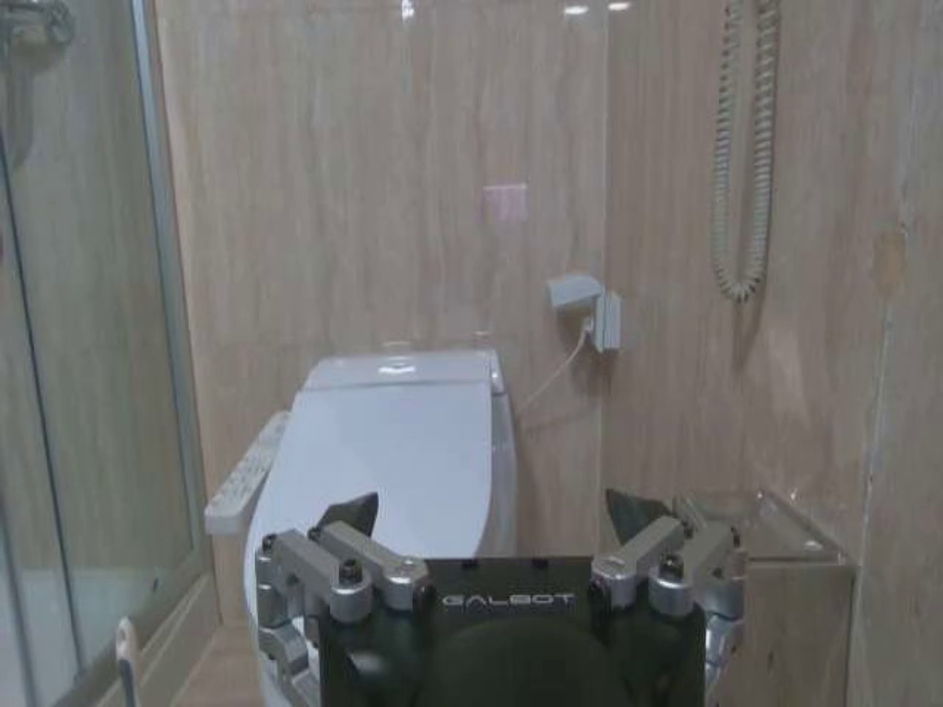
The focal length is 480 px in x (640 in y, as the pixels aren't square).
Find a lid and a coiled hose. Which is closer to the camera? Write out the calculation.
Lid: at (407, 441), depth: about 81.4 cm
Coiled hose: at (741, 287), depth: about 50.6 cm
Compare the depths: 50.6 < 81.4
Closer to the camera: coiled hose
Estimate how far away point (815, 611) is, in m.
0.363
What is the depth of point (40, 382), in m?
0.864
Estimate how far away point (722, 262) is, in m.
0.509
